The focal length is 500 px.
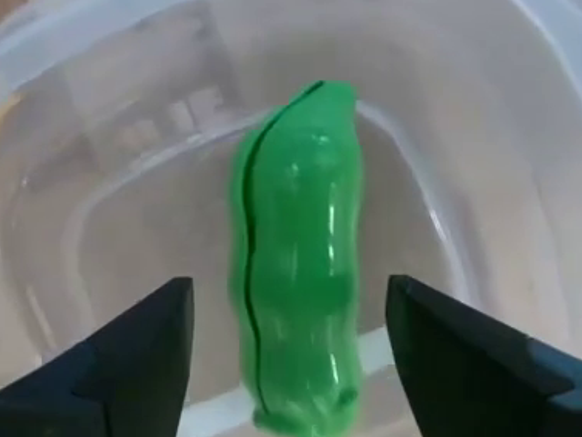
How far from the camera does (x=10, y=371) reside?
145mm

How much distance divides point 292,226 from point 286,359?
0.030m

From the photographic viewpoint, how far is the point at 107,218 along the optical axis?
13.3 centimetres

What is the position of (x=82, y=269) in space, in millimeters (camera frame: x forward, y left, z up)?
(137, 59, -14)

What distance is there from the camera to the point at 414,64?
127 millimetres

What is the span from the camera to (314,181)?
10.5 centimetres

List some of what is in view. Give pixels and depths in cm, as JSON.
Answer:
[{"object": "tupperware", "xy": [548, 116], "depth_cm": 13.4}, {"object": "green pod", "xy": [297, 280], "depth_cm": 10.8}]

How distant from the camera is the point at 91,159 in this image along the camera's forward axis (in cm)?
12.8

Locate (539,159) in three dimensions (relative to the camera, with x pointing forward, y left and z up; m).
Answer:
(0.137, -0.065, 0.015)

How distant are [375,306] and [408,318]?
2.00 inches

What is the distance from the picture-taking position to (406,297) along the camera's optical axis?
0.098m

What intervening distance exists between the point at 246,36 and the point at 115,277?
7.4 cm

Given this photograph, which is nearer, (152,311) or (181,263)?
(152,311)

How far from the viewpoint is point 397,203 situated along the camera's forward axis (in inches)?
5.43

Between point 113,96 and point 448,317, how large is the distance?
0.306ft

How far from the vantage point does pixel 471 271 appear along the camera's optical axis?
0.145m

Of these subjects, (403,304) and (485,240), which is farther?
(485,240)

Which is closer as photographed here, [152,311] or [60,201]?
[152,311]
